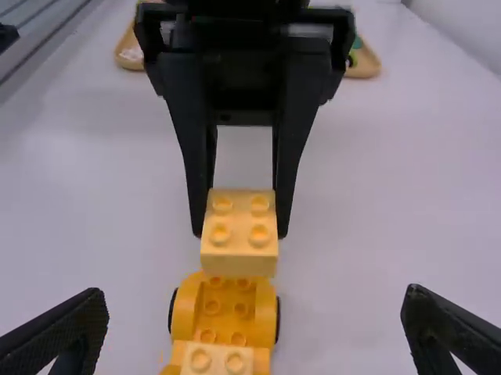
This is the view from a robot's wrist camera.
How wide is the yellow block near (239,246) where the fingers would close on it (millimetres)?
32 mm
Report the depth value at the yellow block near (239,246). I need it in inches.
5.0 in
